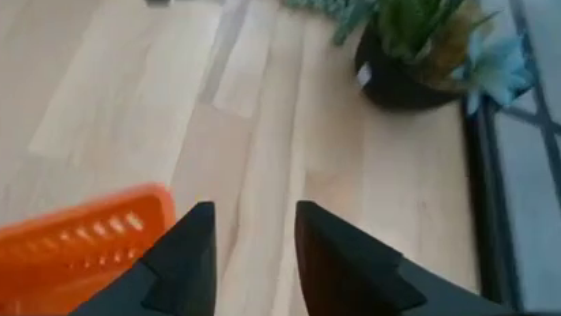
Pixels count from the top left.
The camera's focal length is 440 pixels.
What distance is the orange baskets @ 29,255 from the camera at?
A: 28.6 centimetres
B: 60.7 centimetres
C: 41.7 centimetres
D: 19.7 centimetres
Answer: D
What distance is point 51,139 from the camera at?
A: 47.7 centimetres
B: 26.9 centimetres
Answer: B
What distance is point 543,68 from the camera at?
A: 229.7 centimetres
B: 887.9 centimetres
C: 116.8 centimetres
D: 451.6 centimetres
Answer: A
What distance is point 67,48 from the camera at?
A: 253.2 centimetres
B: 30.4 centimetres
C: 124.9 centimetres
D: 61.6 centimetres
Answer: B
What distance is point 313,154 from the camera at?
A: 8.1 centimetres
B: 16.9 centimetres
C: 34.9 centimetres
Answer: C
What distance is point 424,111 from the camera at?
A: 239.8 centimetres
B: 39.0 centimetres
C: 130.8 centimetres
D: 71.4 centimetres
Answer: B
